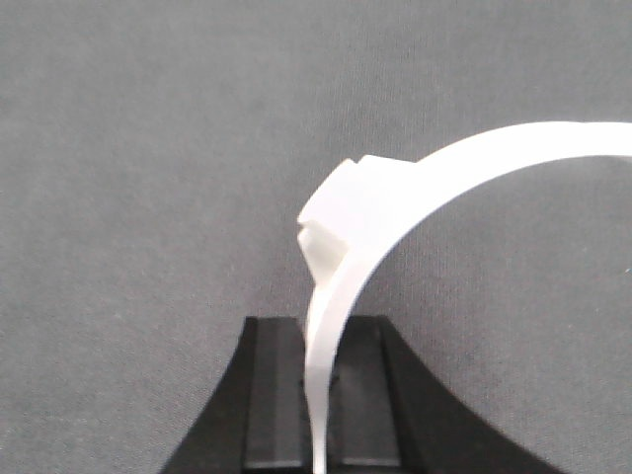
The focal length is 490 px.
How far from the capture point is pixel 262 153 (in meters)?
0.390

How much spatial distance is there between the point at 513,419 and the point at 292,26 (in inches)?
13.74

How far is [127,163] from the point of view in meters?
0.399

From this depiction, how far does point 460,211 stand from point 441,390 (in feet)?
0.922

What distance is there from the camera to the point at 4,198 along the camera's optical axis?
1.310 ft

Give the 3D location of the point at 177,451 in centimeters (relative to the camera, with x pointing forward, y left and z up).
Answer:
(7.4, 2.1, -3.4)

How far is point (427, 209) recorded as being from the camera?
95 mm

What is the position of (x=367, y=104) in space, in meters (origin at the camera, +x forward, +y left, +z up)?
(0.395, -0.040, 0.095)

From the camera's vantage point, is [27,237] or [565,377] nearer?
[565,377]

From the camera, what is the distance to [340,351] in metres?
0.100

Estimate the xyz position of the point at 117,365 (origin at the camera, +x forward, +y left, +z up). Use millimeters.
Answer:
(341, 139, -99)

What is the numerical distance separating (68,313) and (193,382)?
0.108 meters

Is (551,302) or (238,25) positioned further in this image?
(238,25)

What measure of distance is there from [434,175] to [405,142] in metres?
0.289

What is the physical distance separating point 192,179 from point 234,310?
11.2 cm

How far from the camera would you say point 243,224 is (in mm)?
369

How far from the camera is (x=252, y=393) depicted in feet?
0.296

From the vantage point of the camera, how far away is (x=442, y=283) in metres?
0.338

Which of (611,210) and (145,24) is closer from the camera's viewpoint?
(611,210)

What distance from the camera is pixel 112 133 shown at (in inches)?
16.17

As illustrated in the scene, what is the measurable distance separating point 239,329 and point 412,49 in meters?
0.263
